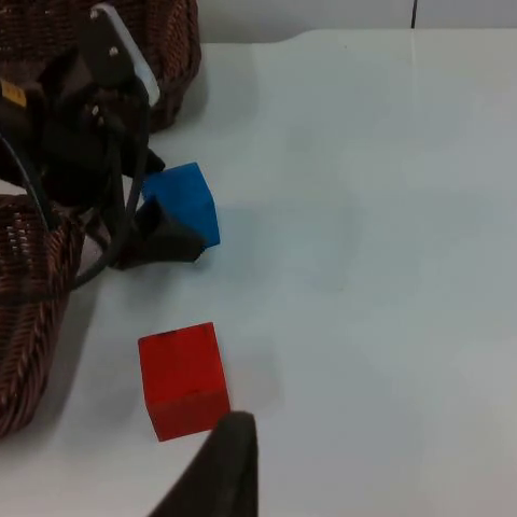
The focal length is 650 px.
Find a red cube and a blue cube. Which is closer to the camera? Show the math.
Red cube: at (184, 379), depth ≈ 39.0 cm
Blue cube: at (184, 204), depth ≈ 48.4 cm
Compare the depths: 39.0 < 48.4
Closer to the camera: red cube
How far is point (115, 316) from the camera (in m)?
0.48
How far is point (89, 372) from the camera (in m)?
0.45
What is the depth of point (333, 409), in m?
0.43
